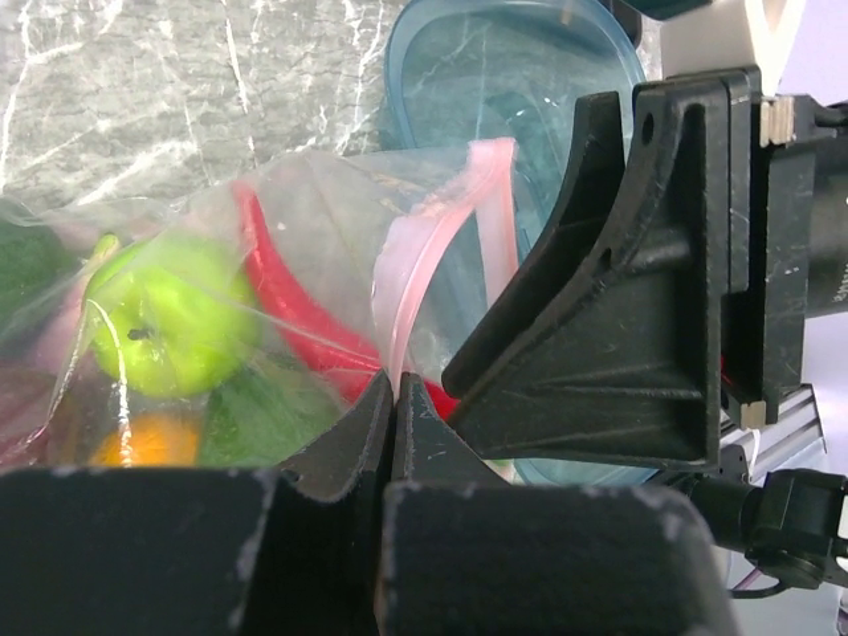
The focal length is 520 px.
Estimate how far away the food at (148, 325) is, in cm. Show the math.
Real span ≈ 7.6 cm
Edges: (91, 346), (251, 288)
Span in the image = sqrt((251 - 91)^2 + (346 - 288)^2) = 170 px
Distance = focal length * real span / span in the image = 520 * 7.6 / 170 = 23.2 cm
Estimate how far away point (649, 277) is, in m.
0.138
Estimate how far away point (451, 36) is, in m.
0.424
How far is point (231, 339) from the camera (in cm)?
24.4
